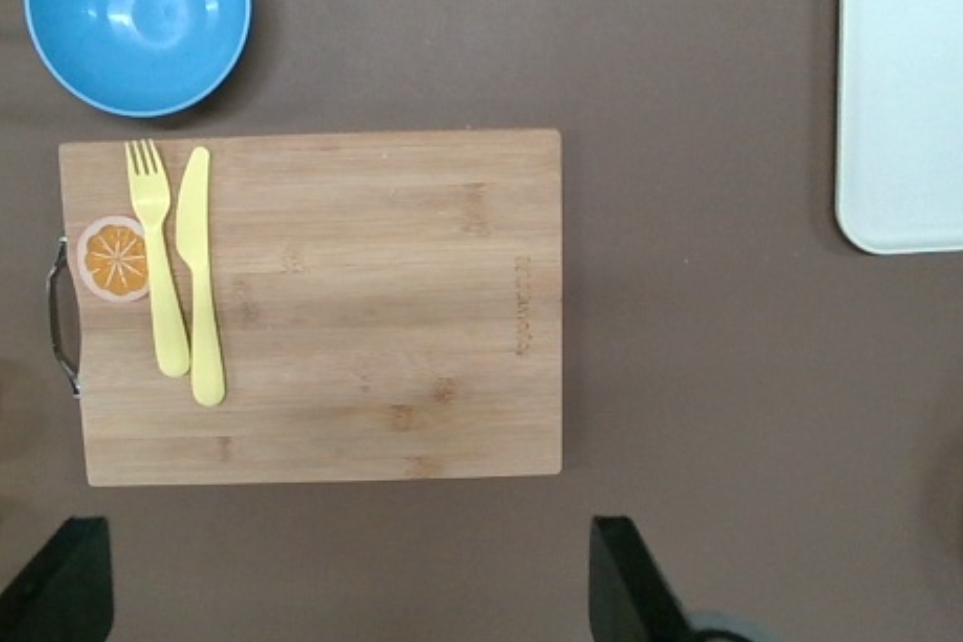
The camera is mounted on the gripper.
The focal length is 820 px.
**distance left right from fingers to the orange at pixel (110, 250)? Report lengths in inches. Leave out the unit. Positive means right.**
-7.3

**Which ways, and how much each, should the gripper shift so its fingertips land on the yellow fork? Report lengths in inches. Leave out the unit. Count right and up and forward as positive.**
[-6.1, 1.9, 14.7]

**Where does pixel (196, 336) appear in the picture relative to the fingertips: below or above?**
above

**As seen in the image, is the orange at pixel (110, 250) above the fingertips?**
yes

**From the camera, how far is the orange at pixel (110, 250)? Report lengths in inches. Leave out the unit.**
21.2

